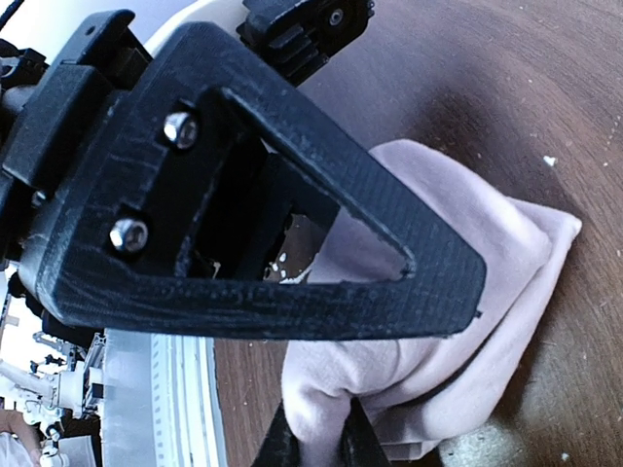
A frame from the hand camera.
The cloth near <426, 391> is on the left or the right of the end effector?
right
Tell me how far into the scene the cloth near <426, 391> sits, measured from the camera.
around 8.1 centimetres
